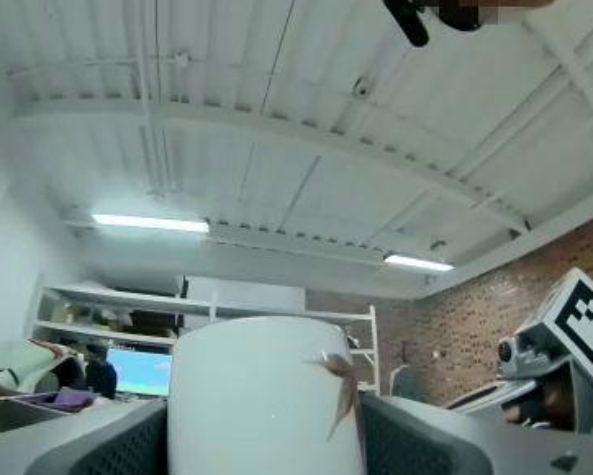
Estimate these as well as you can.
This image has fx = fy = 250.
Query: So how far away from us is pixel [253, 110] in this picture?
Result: 6 feet
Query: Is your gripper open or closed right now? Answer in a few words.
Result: Partly open, around a cup
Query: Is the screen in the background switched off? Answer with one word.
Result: No
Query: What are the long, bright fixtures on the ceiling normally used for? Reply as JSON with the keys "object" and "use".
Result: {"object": "ceiling lights", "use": "lighting up the room"}
